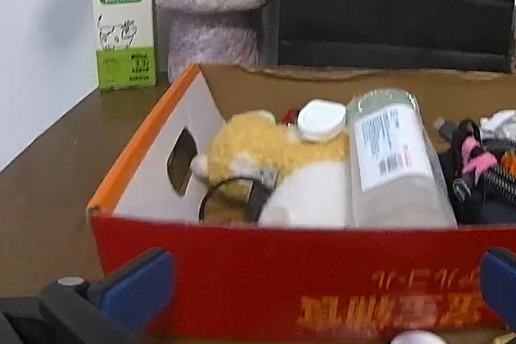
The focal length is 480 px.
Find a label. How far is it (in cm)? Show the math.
Pixel: (394, 163)
Opposite edges: (356, 152), (424, 139)
Span in pixels = √((424 − 356)² + (152 − 139)²) = 69 px
Real span ≈ 3.6 cm
Distance = focal length × real span ÷ span in pixels = 480 × 3.6 ÷ 69 = 25.0 cm
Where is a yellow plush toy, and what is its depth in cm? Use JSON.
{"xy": [262, 147], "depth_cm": 29.4}
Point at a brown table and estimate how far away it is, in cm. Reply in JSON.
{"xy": [30, 166], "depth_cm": 35.6}
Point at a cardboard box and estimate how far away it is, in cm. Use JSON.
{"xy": [332, 269], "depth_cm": 18.9}
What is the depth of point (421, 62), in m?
0.52
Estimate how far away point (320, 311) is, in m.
0.20
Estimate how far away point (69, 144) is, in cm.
40.1
